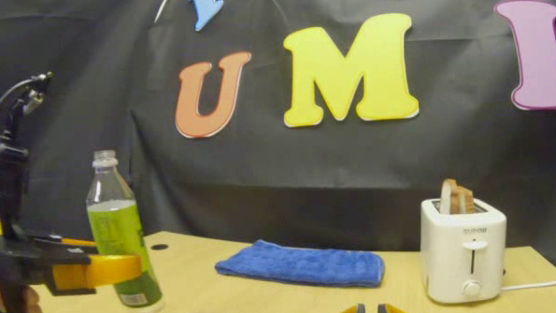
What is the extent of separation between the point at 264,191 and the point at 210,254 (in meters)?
0.239

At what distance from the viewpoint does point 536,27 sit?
1.280 feet

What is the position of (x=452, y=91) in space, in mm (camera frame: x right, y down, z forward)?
(355, -166, 532)

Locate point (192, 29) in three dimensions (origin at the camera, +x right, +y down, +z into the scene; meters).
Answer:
(-0.375, -0.548, 1.034)

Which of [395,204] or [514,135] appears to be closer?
[514,135]

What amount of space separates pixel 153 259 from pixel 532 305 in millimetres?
826

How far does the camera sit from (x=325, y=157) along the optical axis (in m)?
0.695

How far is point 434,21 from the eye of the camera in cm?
55.7

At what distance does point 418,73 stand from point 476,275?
485 millimetres

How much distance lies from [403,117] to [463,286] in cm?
41.5

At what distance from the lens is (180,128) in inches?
38.41

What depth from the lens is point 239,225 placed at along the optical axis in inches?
32.63

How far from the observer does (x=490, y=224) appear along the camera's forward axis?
0.326 meters

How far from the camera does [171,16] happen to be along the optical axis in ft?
3.725

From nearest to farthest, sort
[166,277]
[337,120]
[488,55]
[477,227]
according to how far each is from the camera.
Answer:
[477,227] < [488,55] < [166,277] < [337,120]

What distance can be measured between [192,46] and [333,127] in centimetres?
69.3

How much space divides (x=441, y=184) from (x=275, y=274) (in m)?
0.404

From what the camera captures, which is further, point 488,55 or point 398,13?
point 398,13

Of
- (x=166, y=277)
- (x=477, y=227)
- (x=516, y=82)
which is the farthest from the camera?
(x=166, y=277)

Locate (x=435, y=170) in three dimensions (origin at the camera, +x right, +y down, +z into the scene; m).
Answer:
(0.326, 0.031, 0.554)

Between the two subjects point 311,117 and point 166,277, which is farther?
point 311,117

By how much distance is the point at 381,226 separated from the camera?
2.046 ft

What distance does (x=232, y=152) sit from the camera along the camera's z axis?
2.777ft
